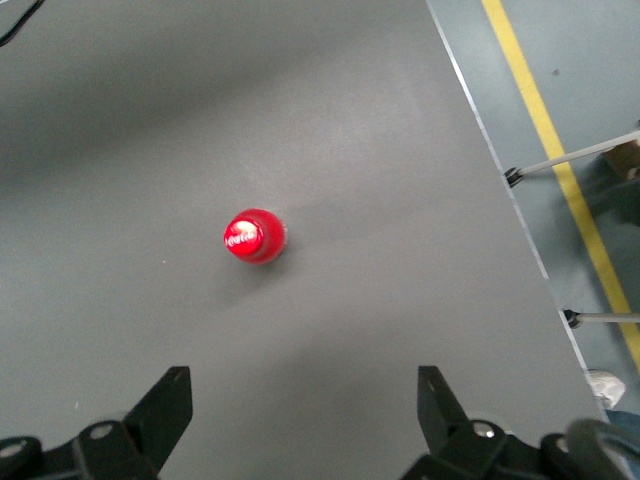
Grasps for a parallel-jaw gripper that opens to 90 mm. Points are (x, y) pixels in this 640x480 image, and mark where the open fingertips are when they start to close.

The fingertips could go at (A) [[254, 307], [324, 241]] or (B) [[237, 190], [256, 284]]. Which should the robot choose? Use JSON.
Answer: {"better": "B", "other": "misses"}

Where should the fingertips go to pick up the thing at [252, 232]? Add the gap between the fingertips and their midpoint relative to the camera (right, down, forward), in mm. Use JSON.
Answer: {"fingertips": [[256, 203], [260, 268]], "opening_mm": 52, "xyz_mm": [-53, -3, 306]}

